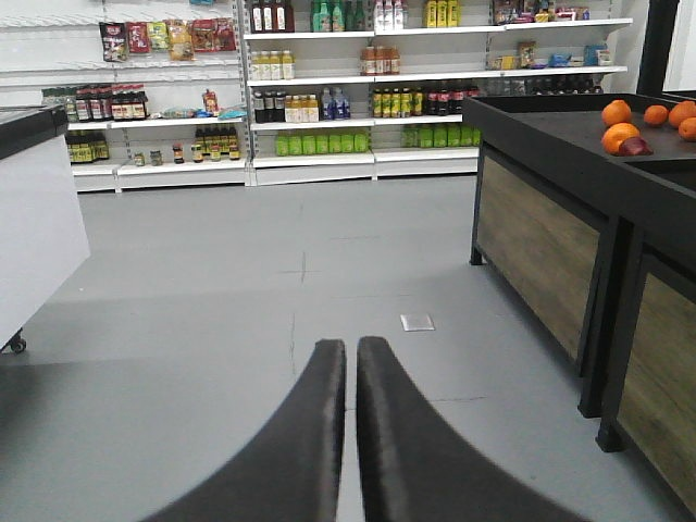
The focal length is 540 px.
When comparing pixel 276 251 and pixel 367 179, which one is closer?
pixel 276 251

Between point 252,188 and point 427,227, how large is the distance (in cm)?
146.7

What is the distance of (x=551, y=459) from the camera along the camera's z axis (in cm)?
138.4

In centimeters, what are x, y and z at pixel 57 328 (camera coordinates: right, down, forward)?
(-111.1, 33.5, 210.3)

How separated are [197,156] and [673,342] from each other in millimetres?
3457

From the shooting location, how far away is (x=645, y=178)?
1038 millimetres

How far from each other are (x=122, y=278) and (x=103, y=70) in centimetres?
214.7

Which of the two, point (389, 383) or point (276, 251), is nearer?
point (389, 383)

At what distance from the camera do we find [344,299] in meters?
2.248

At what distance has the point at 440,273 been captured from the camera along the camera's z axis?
2450 mm

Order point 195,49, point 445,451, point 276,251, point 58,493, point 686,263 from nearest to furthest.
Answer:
point 445,451
point 686,263
point 58,493
point 276,251
point 195,49

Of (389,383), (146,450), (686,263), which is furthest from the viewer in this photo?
(146,450)

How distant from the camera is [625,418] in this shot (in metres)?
1.276

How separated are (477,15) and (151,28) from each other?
2372 millimetres

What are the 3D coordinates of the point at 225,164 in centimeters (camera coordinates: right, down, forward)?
(-87.3, -57.1, 395.4)

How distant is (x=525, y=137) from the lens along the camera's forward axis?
162.1 centimetres

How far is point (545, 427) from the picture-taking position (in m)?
1.494

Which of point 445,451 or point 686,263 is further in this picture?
point 686,263

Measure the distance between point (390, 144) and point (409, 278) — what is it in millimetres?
2090

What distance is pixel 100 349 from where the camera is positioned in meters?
1.951

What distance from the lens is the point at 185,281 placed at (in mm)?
2468

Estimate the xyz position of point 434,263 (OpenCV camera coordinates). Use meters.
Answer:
(0.425, 0.101, 2.555)

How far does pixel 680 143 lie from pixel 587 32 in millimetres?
2950
